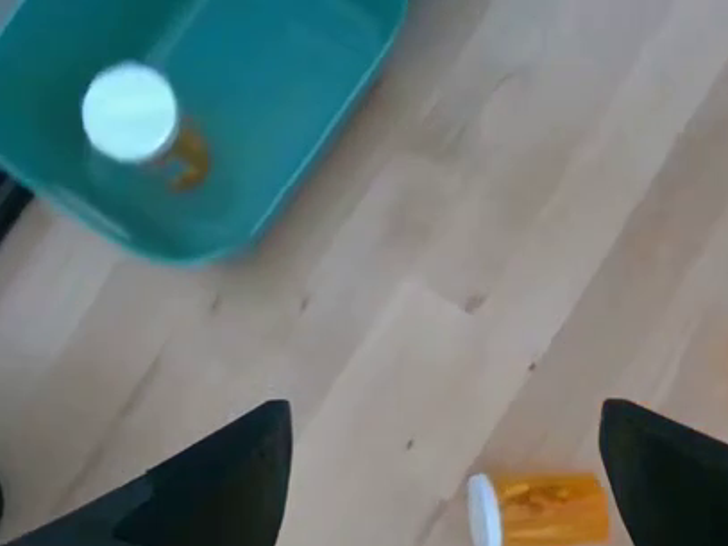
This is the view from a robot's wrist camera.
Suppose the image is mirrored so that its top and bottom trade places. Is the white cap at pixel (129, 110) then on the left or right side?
left
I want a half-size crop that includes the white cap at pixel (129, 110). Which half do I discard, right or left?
right
